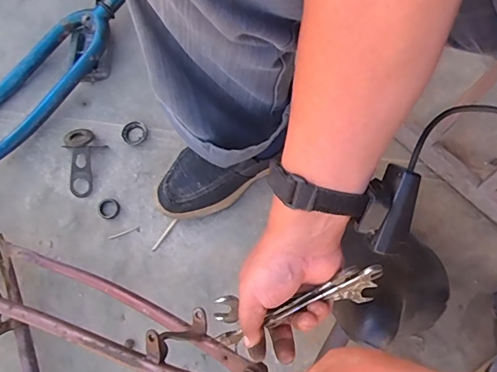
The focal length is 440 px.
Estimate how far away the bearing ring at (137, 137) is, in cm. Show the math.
Endpoints: (121, 133), (148, 133)
Real span: about 4.4 cm
Span in pixels = 148 - 121 = 27 px
Distance = focal length * real span / span in pixels = 440 * 4.4 / 27 = 71.7 cm
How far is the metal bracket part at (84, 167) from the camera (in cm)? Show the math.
Endpoints: (91, 131), (70, 190)
Real span: about 10.1 cm
Span in pixels = sqrt((91 - 70)^2 + (190 - 131)^2) = 63 px
Distance = focal length * real span / span in pixels = 440 * 10.1 / 63 = 70.5 cm
